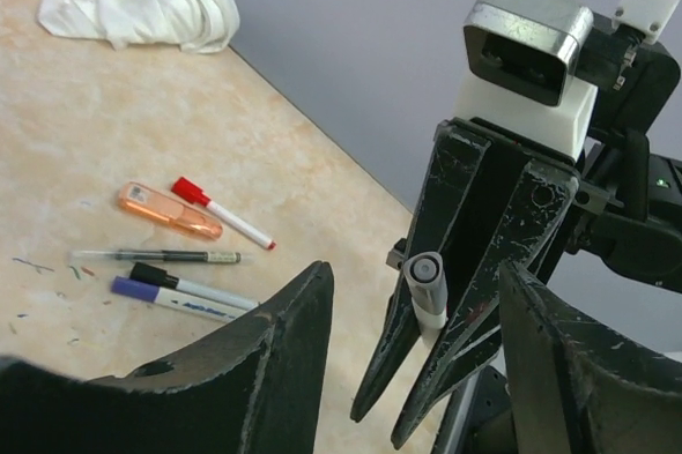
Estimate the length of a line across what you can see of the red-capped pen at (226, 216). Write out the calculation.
Physical span ≈ 10.3 cm
Edge pixels: (176, 183), (273, 247)
Apparent span = √((273 − 176)² + (247 − 183)²) = 116 px
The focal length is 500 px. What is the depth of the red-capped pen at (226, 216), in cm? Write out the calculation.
Distance from the camera = focal length × physical span / apparent span = 500 × 10.3 / 116 = 44.4 cm
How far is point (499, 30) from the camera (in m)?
0.17
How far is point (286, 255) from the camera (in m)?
0.48
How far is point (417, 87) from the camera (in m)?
0.67
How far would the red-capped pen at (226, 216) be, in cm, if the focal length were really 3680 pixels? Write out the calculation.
Distance from the camera = focal length × physical span / apparent span = 3680 × 10.3 / 116 = 326.8 cm
